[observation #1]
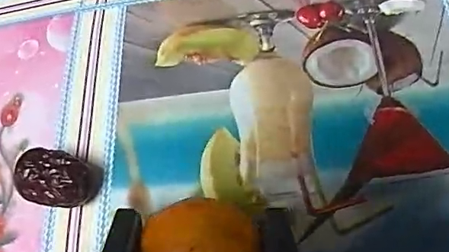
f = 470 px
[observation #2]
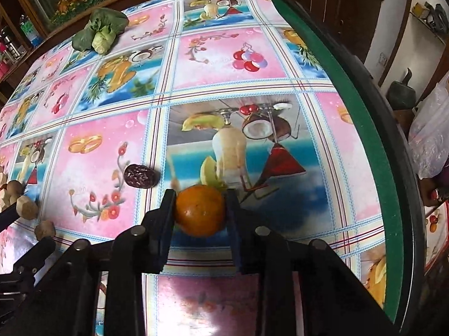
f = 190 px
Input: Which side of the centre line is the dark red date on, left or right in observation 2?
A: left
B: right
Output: A
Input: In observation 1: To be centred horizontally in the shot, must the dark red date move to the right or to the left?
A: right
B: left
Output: A
